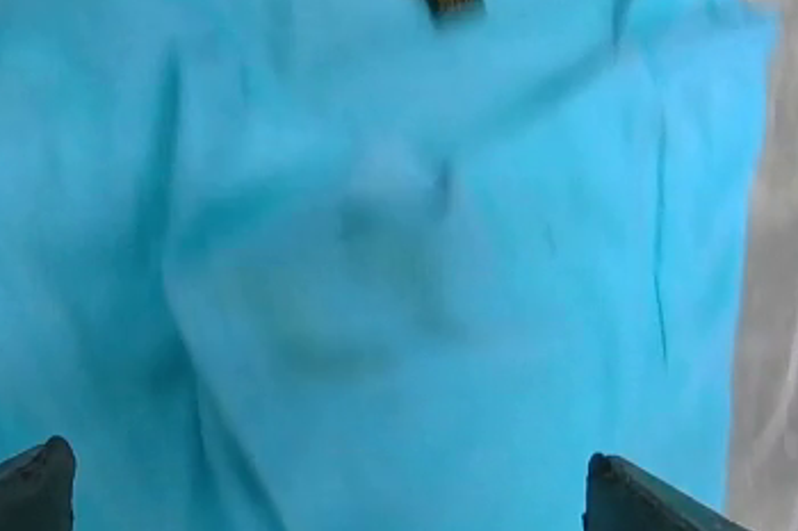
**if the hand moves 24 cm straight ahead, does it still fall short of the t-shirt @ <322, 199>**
Nope

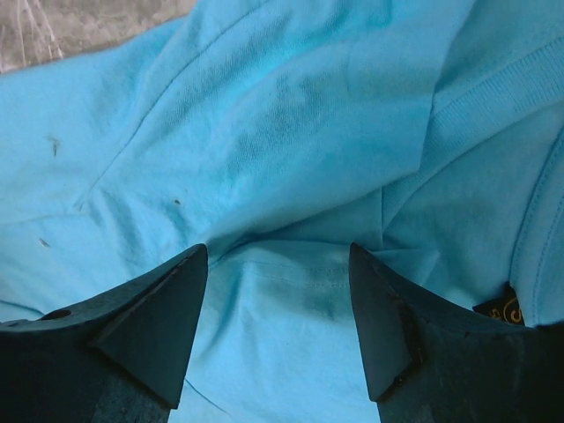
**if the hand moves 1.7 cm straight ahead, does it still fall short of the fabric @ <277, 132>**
Yep

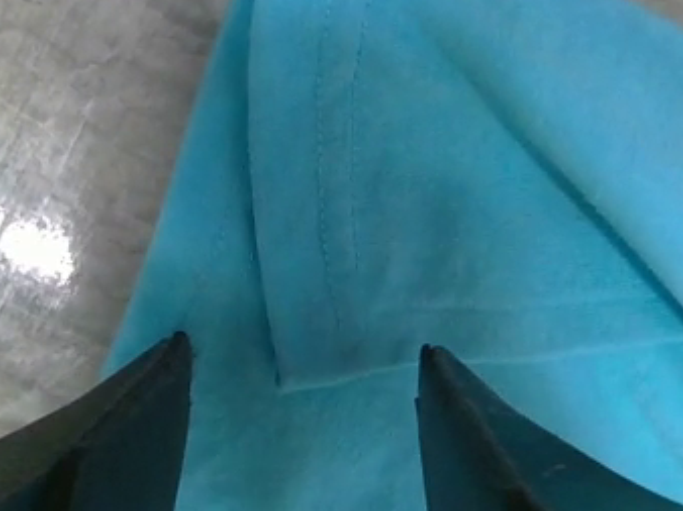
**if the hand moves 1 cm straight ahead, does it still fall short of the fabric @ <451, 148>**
Yep

